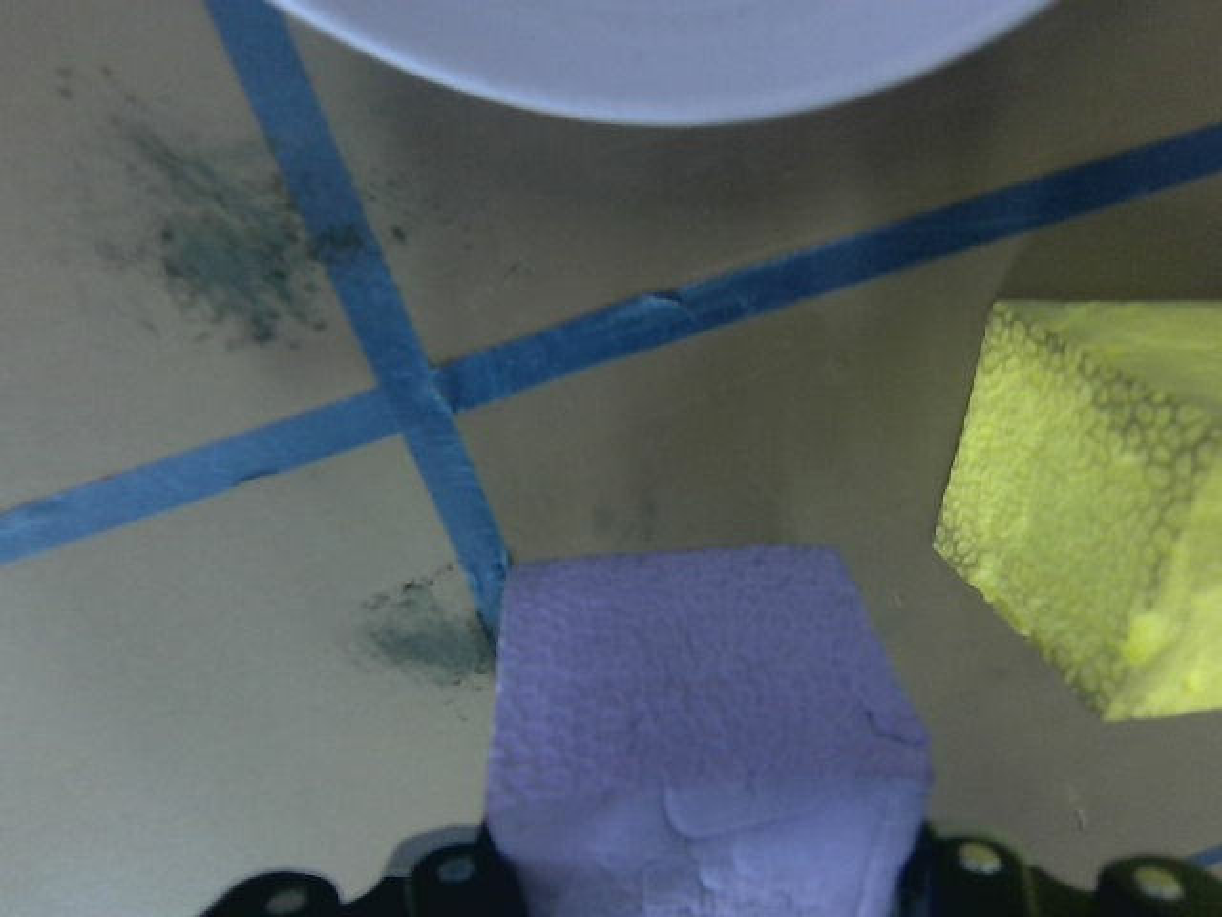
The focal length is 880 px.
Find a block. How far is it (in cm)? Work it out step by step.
Pixel: (1079, 520)
Endpoints: (1077, 302), (1077, 690)
Apparent span = 690 - 302 = 388 px
Physical span ≈ 7.6 cm
Distance = focal length × physical span / apparent span = 880 × 7.6 / 388 = 17.2 cm
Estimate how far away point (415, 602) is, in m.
0.19
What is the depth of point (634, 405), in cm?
17.5
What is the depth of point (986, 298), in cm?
17.8
